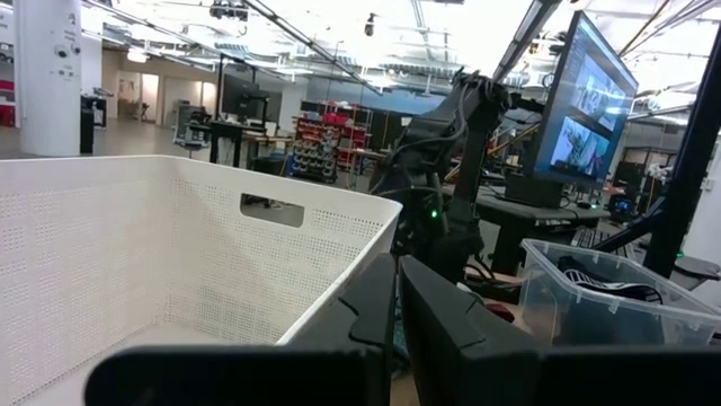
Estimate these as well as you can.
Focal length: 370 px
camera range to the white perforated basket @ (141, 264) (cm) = 40.3
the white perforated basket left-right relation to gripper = left
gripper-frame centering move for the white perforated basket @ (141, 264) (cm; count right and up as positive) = [-25.8, -14.2]
